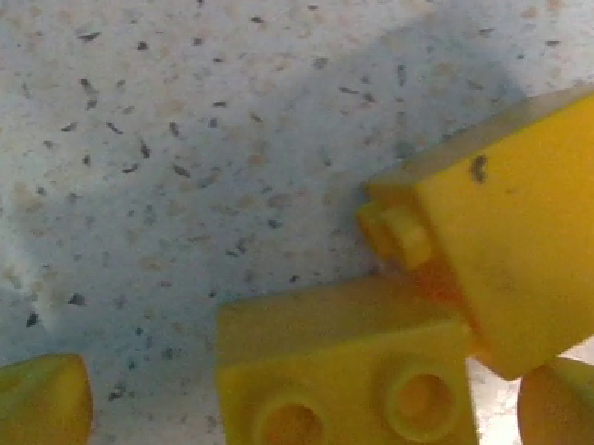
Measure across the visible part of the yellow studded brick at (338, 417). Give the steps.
Real size ~ 3.1 cm
Edge pixels: (225, 431), (472, 401)
Size in the image = sqrt((472 - 225)**2 + (431 - 401)**2) = 249 px
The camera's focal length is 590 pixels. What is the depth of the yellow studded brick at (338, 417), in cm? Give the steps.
Distance from the camera = focal length * real size / size in the image = 590 * 3.1 / 249 = 7.3 cm
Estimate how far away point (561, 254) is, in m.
0.083
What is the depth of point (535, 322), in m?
0.082
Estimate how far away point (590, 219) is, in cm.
8.4
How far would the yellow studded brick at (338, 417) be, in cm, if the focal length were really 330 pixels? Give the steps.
Distance from the camera = focal length * real size / size in the image = 330 * 3.1 / 249 = 4.1 cm
